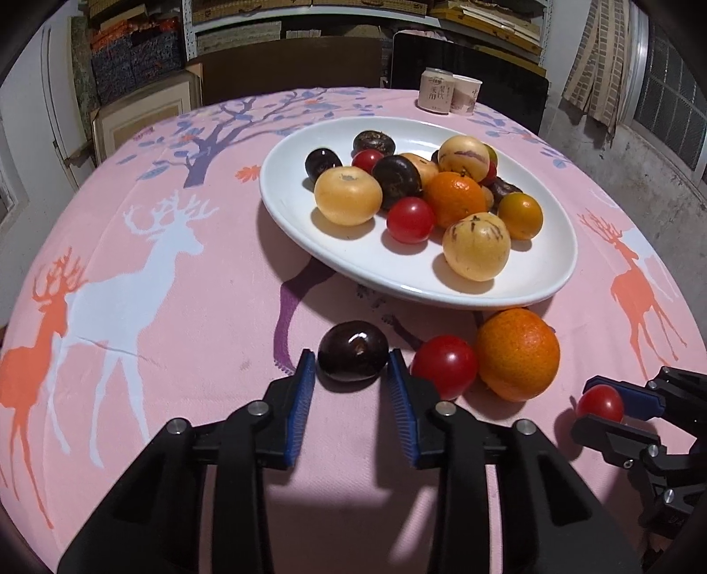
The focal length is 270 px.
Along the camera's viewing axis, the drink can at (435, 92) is 38 cm out.
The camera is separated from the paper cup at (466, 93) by 39 cm.
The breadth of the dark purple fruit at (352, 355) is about 3 cm.
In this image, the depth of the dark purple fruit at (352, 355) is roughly 11 cm.
